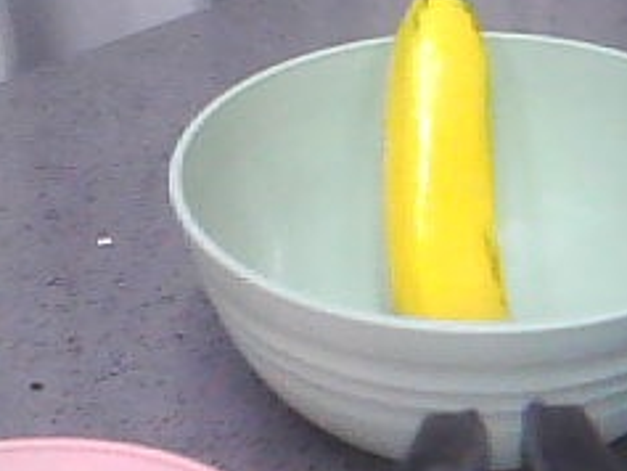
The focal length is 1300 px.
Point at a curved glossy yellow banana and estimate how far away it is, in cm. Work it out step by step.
Location: (437, 146)
Edge pixels: (383, 156), (491, 147)
Apparent size = sqrt((491 - 383)**2 + (156 - 147)**2) = 108 px
Real size ~ 3.9 cm
Distance = focal length * real size / apparent size = 1300 * 3.9 / 108 = 46.9 cm
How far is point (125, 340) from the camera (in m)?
0.488
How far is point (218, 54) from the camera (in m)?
0.712
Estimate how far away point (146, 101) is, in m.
0.658
